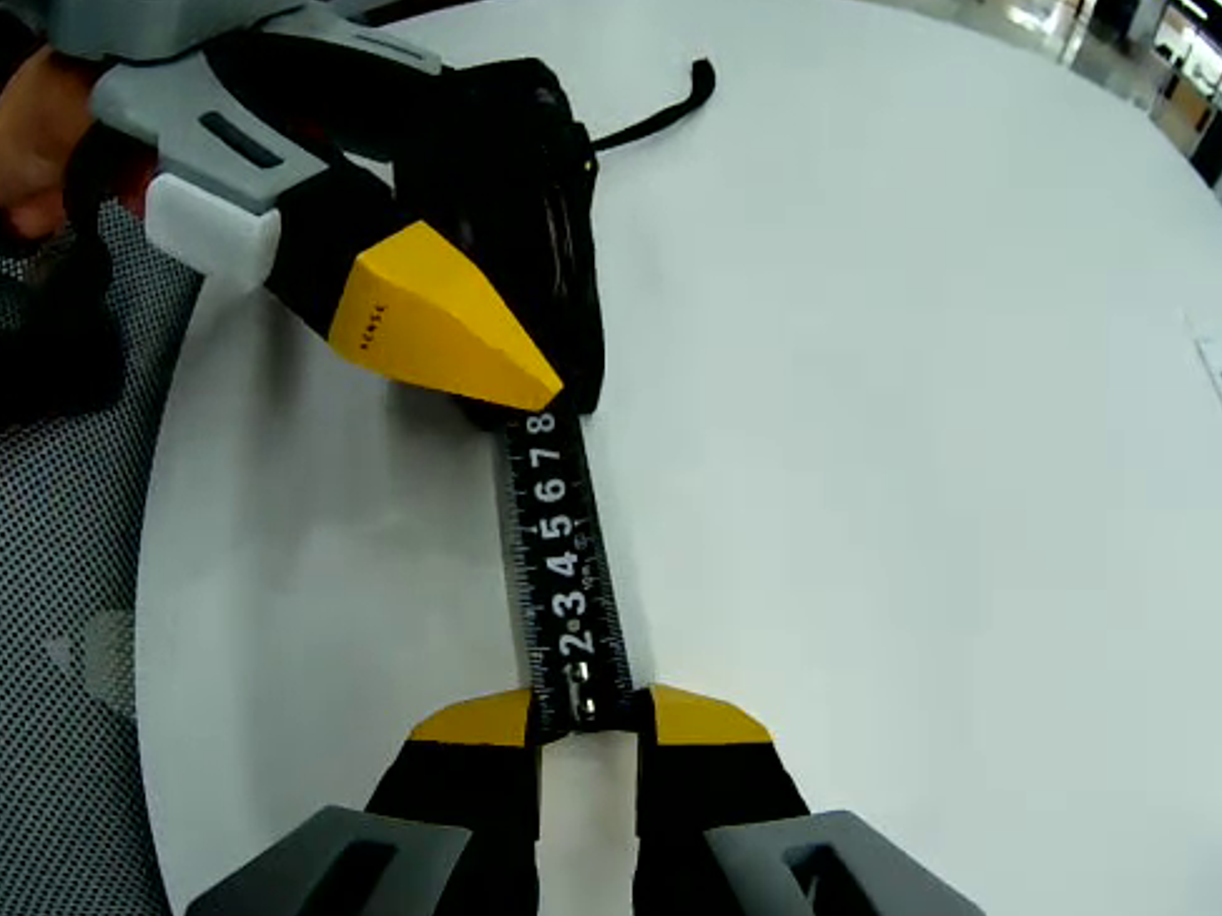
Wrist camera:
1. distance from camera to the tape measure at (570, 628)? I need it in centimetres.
11.0 centimetres
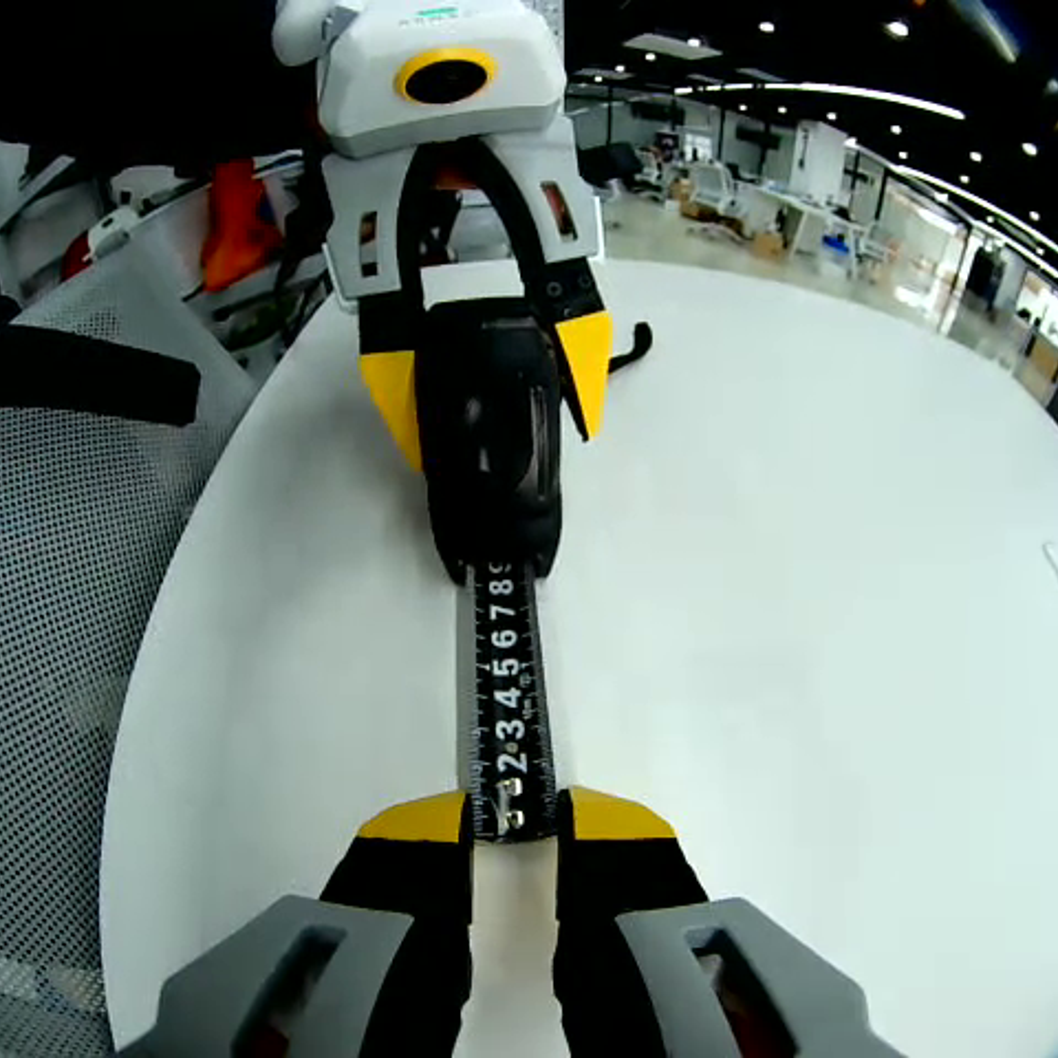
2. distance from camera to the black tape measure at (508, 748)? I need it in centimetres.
11.8 centimetres
